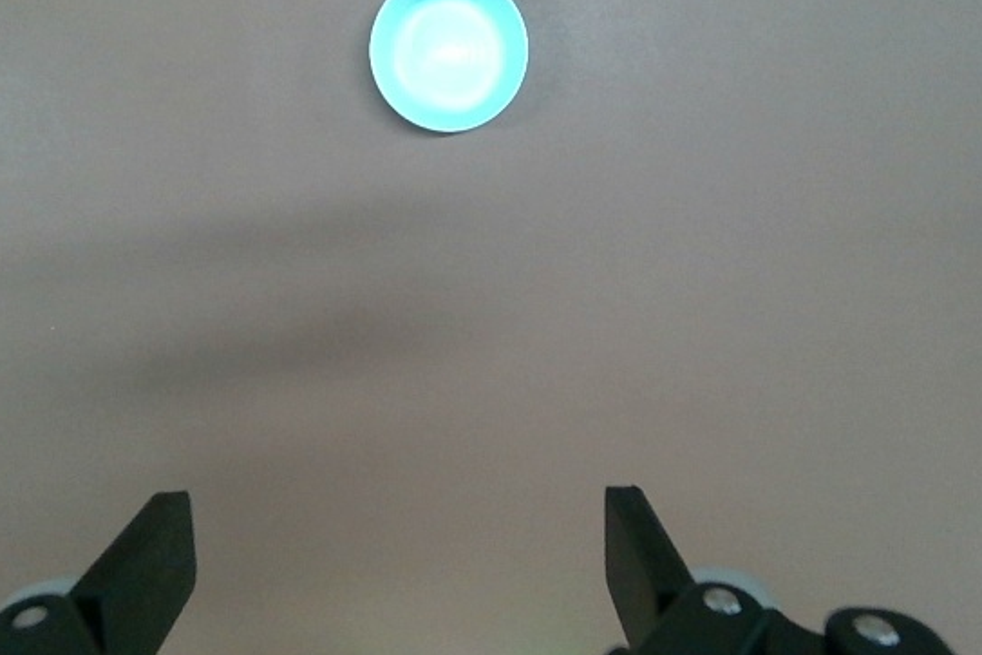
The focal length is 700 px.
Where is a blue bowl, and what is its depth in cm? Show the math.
Location: (449, 53)
Opposite edges: (369, 50), (528, 50)
Apparent size = 528 − 369 = 159 px
Real size ≈ 12.2 cm
Depth = focal length × real size / apparent size = 700 × 12.2 / 159 = 53.7 cm
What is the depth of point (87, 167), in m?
0.577
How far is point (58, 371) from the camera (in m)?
0.608
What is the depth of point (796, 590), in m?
0.660
